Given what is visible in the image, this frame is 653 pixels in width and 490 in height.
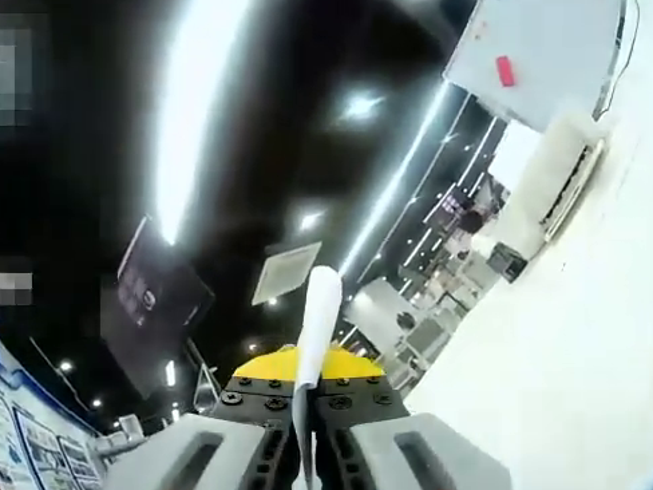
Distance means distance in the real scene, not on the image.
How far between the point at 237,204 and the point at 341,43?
196.7cm

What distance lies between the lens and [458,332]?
0.88 m

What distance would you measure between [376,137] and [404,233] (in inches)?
113.60

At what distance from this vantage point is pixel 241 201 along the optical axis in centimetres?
274.8

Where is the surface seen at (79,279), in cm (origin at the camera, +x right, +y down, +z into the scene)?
(-223.1, 37.5, 182.8)

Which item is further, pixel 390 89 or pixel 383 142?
pixel 383 142

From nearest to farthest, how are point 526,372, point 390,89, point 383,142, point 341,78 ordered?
1. point 526,372
2. point 341,78
3. point 390,89
4. point 383,142

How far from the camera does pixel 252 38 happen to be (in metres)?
1.75

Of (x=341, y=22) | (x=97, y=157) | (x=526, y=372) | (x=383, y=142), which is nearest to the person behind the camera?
(x=526, y=372)

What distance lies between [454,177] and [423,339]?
4142mm

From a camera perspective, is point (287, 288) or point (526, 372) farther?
point (287, 288)

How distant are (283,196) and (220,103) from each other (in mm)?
1321

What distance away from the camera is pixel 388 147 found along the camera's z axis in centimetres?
379.6

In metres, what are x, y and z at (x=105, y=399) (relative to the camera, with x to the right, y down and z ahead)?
(-3.321, 2.517, 2.844)

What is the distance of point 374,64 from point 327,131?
982 millimetres

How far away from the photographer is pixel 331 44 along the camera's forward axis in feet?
7.30

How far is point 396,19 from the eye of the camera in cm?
239.8

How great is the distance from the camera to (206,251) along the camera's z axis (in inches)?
110.77

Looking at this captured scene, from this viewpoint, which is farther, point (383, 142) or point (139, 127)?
point (383, 142)

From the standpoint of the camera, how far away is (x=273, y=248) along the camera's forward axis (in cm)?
323.1

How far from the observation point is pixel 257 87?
2.09 m

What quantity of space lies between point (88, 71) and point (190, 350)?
1842mm

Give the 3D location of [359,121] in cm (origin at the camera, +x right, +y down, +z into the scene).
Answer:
(40.7, -145.9, 310.5)
